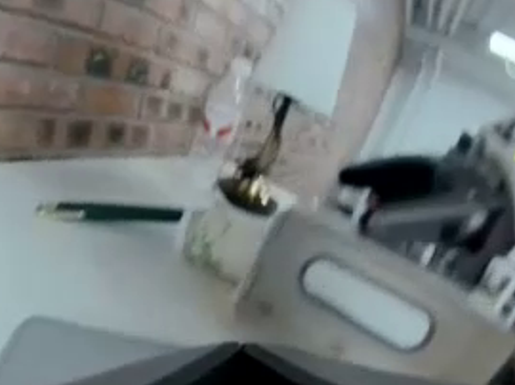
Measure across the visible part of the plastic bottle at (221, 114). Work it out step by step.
Physical size: about 21.6 cm
Opposite edges: (201, 185), (238, 57)
Apparent size = sqrt((238 - 201)^2 + (185 - 57)^2) = 133 px
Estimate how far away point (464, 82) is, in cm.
242.7
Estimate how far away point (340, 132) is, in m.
1.930
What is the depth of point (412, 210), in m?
0.194
